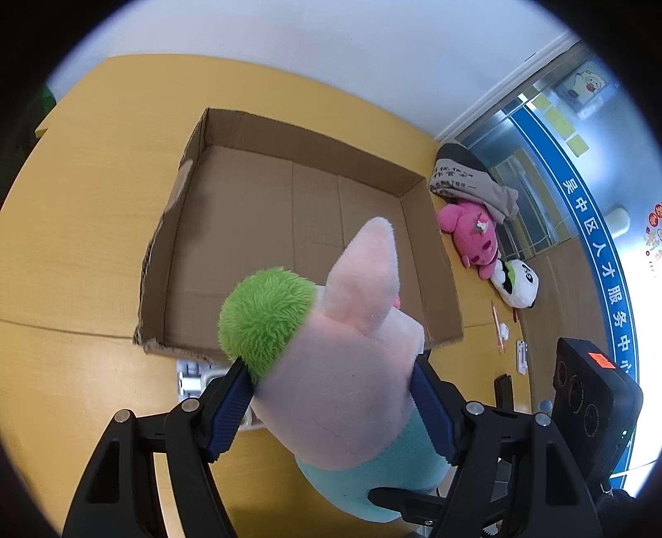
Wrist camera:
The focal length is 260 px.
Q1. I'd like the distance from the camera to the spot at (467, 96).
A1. Estimated at 66.2cm.

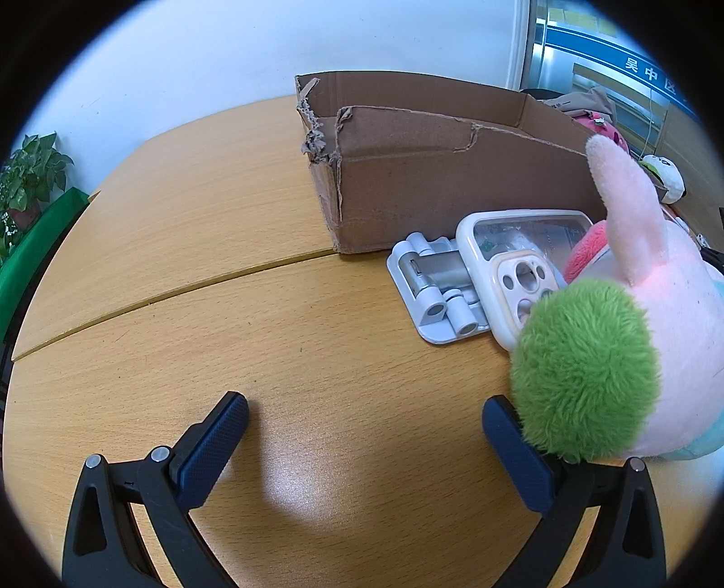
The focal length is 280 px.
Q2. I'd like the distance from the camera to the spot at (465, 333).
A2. Estimated at 12.4cm.

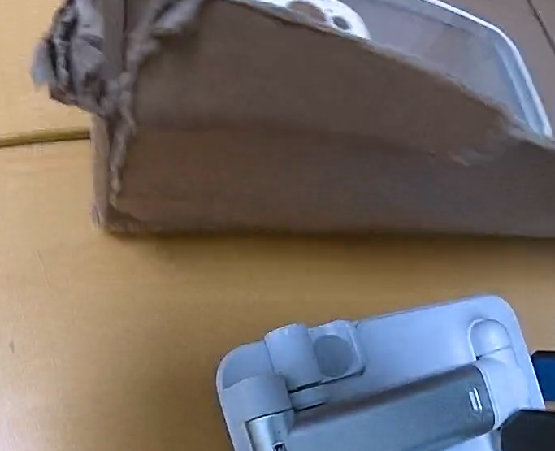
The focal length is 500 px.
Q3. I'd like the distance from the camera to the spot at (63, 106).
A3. Estimated at 14.0cm.

